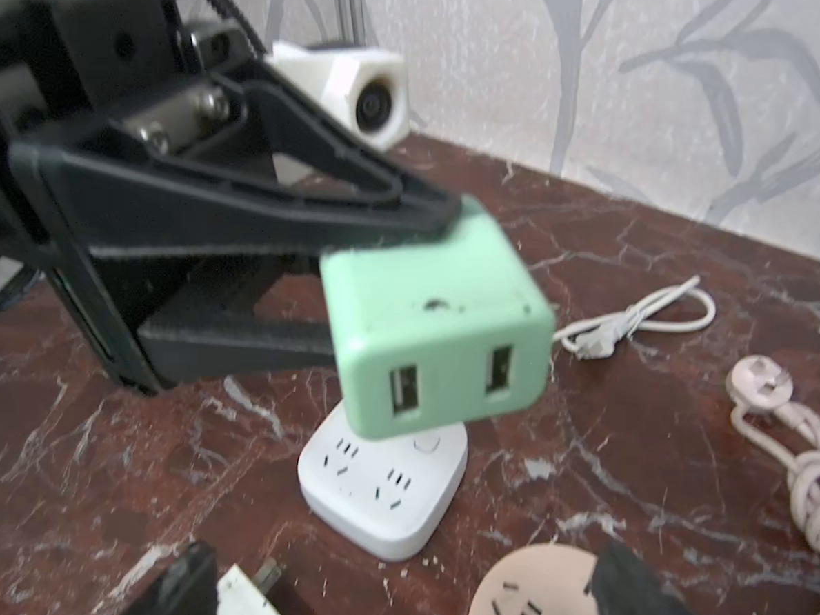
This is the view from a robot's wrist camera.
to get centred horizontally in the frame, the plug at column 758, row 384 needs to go left.
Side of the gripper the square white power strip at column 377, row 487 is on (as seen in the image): left
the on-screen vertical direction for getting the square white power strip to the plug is up
